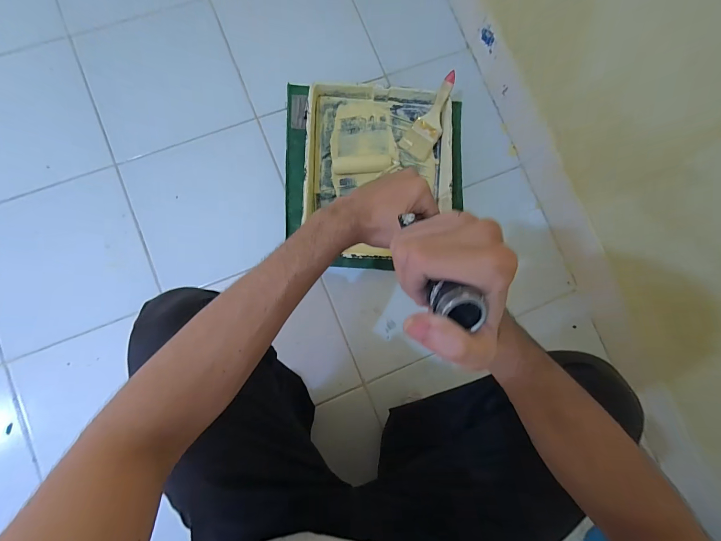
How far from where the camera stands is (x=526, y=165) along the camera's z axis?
0.70 m

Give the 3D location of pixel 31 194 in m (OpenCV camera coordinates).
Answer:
(-0.640, -0.149, 0.626)

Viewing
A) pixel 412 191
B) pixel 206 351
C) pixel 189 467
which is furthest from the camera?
pixel 189 467

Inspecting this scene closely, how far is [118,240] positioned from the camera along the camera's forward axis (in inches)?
25.23

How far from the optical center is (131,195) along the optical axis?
2.109 feet

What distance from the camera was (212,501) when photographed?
15.30 inches

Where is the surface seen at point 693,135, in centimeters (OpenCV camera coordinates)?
(44.9, -18.2, 43.3)

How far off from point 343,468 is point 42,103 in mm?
940

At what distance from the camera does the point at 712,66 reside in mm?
403

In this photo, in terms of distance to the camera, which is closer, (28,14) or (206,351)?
(206,351)

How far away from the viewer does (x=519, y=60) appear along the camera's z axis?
2.066 feet

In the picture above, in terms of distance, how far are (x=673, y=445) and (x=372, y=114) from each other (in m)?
0.88

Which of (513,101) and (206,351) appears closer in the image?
(206,351)

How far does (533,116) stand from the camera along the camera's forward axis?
2.122 feet

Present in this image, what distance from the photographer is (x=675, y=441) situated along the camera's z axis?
0.61 metres

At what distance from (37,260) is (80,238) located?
0.09 m

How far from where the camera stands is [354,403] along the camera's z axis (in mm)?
670

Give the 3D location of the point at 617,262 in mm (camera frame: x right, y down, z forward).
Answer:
(467, -14, 583)

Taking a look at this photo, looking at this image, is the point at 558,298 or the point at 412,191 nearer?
the point at 412,191

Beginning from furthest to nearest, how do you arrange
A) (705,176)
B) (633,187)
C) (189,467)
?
(633,187), (705,176), (189,467)

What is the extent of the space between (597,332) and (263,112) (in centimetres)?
84.8

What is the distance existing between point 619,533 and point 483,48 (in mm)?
818

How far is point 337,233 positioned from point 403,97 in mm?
464
